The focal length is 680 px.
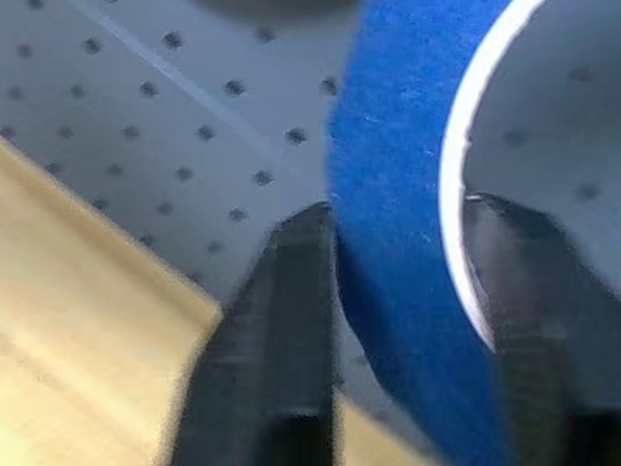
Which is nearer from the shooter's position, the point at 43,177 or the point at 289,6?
the point at 289,6

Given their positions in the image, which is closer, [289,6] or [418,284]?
[418,284]

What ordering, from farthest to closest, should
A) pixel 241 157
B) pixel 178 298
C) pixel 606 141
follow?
pixel 178 298 > pixel 241 157 > pixel 606 141

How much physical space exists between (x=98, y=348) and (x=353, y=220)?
0.194 metres

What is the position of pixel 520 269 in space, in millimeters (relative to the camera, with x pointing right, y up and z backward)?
(25, -4, -81)

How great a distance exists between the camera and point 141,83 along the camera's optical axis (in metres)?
0.230

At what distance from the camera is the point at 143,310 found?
280 millimetres

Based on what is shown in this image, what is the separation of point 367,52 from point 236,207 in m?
0.161

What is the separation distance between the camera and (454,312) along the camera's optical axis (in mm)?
98

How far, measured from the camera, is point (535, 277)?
7.8 centimetres

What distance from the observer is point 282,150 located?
0.220m

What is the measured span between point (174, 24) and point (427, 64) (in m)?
0.135

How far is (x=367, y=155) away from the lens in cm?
9.5

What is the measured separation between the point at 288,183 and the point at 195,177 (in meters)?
0.040

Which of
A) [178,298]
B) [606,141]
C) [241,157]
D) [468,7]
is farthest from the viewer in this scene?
[178,298]

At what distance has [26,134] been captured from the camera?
28.0 centimetres

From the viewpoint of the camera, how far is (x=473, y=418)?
0.100m

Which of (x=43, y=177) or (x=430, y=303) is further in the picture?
(x=43, y=177)

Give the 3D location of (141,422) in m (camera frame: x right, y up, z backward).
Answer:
(-0.062, -0.069, -0.260)

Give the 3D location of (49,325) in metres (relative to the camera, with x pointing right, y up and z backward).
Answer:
(-0.098, -0.034, -0.263)

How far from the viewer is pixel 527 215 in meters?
0.090

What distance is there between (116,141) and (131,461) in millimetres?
116
